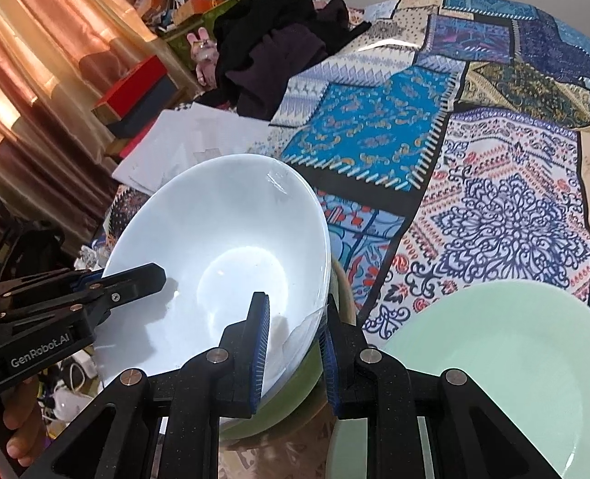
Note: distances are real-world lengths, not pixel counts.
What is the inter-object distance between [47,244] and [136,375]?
50.86 inches

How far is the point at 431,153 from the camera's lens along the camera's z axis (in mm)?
257

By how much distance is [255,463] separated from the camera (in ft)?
0.467

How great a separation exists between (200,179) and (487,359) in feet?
0.670

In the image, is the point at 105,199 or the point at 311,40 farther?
the point at 105,199

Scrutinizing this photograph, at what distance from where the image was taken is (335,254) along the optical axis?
225mm

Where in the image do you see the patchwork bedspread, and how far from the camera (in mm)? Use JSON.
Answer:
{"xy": [503, 187], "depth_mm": 196}

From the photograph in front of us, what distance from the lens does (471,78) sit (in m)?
0.291

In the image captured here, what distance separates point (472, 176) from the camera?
0.217m

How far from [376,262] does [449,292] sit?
62 millimetres

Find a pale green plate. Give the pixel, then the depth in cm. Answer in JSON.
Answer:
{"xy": [507, 370], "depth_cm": 11.8}

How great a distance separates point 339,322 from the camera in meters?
0.095

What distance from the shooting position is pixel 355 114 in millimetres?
330

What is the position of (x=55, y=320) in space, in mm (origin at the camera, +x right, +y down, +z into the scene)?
(-101, 35, 83)

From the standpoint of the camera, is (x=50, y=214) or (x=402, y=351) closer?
(x=402, y=351)

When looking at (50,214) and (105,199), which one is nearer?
(50,214)

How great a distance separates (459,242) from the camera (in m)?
0.185

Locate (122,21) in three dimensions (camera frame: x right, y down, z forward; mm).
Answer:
(-946, -1199, 975)

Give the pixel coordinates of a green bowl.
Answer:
[283, 397]

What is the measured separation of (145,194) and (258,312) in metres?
0.612
